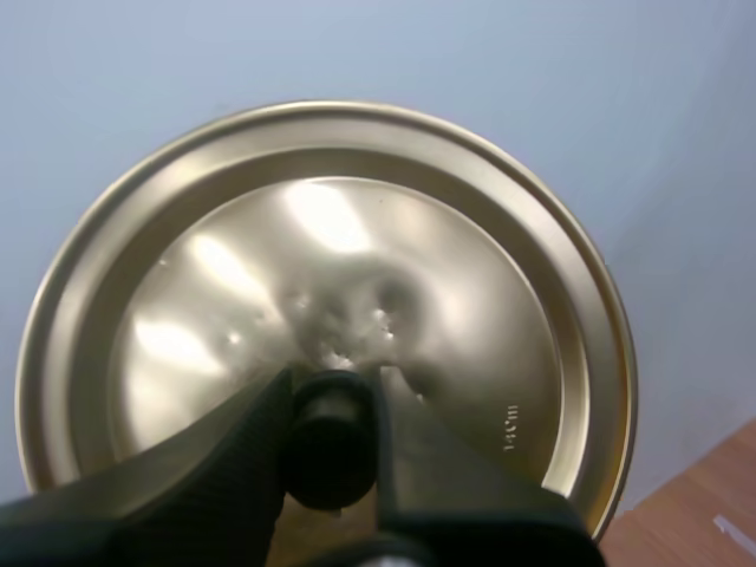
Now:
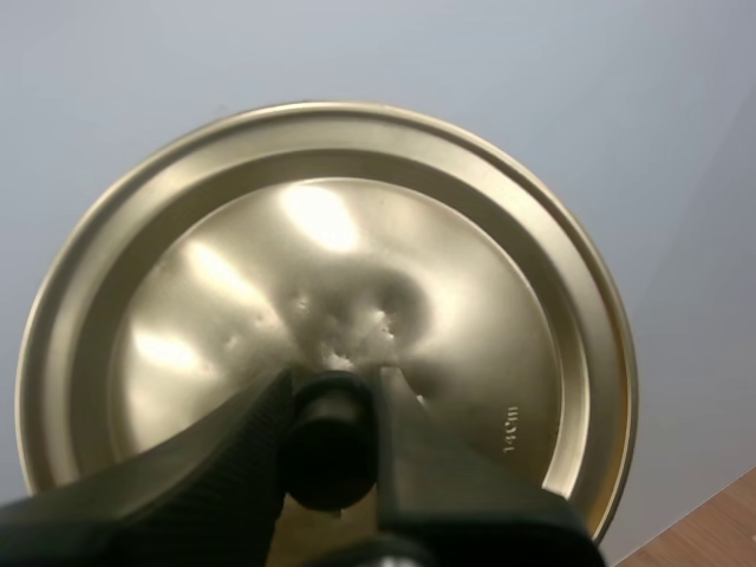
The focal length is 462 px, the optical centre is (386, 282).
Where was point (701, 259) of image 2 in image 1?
[678, 215]
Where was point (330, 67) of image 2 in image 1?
out of view
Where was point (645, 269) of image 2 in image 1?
[619, 223]
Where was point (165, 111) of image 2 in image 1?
out of view
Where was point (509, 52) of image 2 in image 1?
out of view
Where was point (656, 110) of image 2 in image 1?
[641, 29]
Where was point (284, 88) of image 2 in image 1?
out of view
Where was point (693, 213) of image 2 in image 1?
[675, 160]
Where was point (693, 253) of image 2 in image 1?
[671, 207]
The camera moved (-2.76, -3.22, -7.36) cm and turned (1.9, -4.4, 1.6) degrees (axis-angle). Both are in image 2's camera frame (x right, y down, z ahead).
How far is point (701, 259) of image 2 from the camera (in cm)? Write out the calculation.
Match in image 1: (678, 215)
Lens distortion: small
With the camera's turn undone = (678, 215) rotated by (-1.9, 4.4, -1.6) degrees = (727, 218)
Parallax in y = 218 - 259 = -41 px
Pixels from centre = 218 - 282 = -64 px
Depth = (focal length * move down - pixels from centre * move ahead) / parallax = (462 * (-3.22) - (-64) * (-7.36)) / (-41) = (-1487.64 - 471.04) / (-41) = -1958.68 / (-41) = 47.8 cm
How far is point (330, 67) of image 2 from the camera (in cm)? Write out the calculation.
Match in image 1: out of view, so can't triangulate
Estimated depth ≈ 33.8 cm
